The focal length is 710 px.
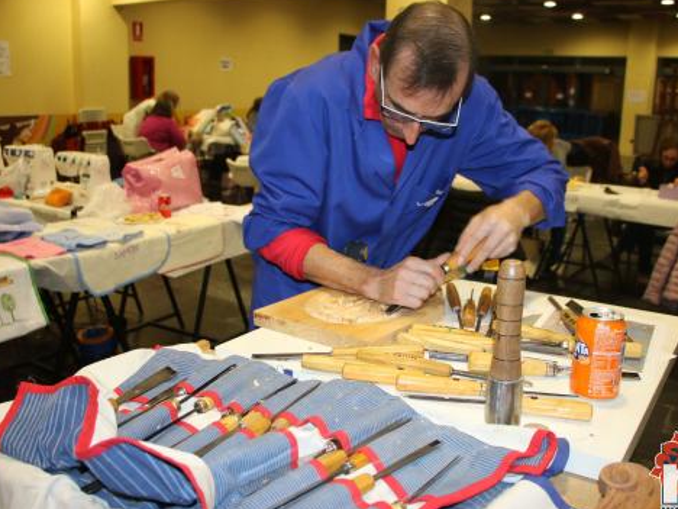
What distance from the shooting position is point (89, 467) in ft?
3.04

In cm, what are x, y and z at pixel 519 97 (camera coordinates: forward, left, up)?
(1597, -406, 353)

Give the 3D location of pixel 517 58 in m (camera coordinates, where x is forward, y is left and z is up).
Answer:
(15.64, -3.95, 4.32)

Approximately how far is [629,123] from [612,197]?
30.2 feet

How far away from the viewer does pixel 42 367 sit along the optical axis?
350cm

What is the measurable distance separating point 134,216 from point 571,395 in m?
2.74

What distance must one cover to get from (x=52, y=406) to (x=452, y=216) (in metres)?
3.99

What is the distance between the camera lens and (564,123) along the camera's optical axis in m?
15.7

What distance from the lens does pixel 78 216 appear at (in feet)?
12.1

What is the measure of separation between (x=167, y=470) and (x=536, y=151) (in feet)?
4.88

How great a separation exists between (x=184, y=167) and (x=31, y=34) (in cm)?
532

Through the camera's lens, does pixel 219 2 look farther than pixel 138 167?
Yes

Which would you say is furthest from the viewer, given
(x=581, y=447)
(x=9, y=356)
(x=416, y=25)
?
(x=9, y=356)

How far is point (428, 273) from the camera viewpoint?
61.7 inches

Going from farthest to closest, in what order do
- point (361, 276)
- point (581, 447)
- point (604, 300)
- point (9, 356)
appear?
point (604, 300), point (9, 356), point (361, 276), point (581, 447)

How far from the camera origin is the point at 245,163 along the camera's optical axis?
662 cm

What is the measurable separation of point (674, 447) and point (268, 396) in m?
0.62

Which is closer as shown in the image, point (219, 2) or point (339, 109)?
point (339, 109)

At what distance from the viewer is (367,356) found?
4.67 ft

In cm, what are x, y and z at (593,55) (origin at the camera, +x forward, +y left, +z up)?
(1451, -520, 406)

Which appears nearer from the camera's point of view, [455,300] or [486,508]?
[486,508]

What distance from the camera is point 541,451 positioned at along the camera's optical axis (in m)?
1.06

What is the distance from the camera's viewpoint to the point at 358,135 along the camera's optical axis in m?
1.73
